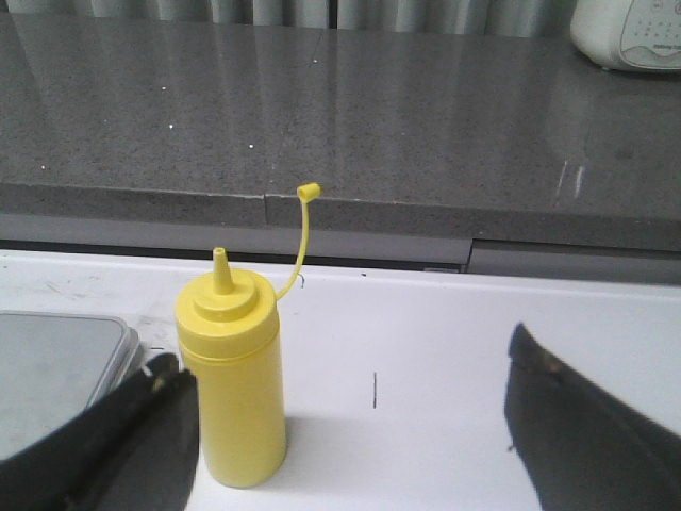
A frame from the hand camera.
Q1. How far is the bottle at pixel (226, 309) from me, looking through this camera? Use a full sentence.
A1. The camera is separated from the bottle at pixel (226, 309) by 29.6 centimeters.

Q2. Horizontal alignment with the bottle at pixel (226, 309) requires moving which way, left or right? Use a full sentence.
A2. The lateral correction needed for the bottle at pixel (226, 309) is to the left.

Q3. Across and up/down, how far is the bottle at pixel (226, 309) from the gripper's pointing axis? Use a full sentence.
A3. To center the bottle at pixel (226, 309) on the tool axis, the gripper moves 6.7 centimeters left and 6.8 centimeters down.

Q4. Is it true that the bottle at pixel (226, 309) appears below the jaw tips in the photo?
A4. No.

